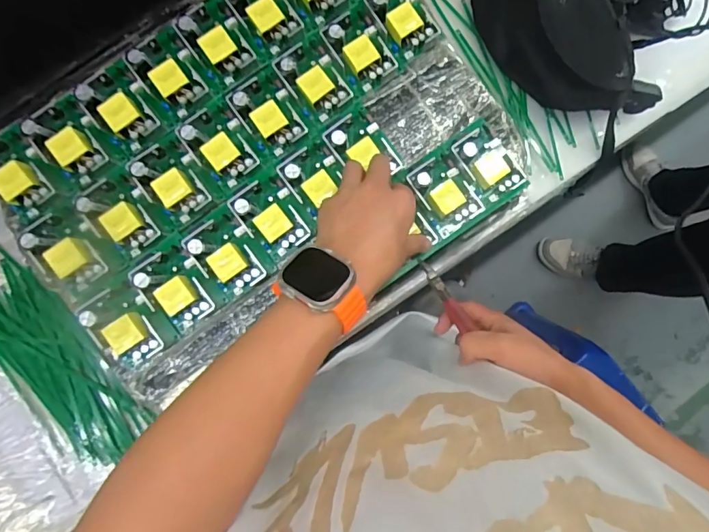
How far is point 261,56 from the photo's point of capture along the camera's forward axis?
0.493 m

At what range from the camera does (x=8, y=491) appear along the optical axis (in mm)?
590

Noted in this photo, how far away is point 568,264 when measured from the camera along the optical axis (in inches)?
53.13

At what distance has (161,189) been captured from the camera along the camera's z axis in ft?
1.527

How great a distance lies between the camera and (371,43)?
47.1 centimetres

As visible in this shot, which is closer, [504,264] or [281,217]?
[281,217]

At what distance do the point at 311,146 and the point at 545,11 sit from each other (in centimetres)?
33.6

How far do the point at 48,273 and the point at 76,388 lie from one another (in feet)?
0.620

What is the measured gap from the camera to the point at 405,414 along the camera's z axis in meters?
0.341

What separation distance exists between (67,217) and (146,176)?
0.343 feet

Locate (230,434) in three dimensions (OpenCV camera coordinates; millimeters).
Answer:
(-73, 100, 280)

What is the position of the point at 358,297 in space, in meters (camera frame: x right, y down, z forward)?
(0.004, 0.023, 0.338)

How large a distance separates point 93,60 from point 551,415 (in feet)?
2.044

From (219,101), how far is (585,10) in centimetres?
45.4

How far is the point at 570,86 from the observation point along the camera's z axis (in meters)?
0.567

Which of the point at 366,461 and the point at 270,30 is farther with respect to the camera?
the point at 270,30

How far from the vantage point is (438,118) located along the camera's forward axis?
1.642 ft

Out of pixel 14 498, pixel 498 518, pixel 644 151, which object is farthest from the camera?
pixel 644 151

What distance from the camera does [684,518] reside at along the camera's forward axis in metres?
0.189

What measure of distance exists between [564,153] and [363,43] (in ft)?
1.087

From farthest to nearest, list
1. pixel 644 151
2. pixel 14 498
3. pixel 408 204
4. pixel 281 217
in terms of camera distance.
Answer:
1. pixel 644 151
2. pixel 14 498
3. pixel 281 217
4. pixel 408 204

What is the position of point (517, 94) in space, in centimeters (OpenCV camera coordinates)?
(22.6, -23.7, 61.8)

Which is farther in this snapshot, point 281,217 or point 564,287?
point 564,287
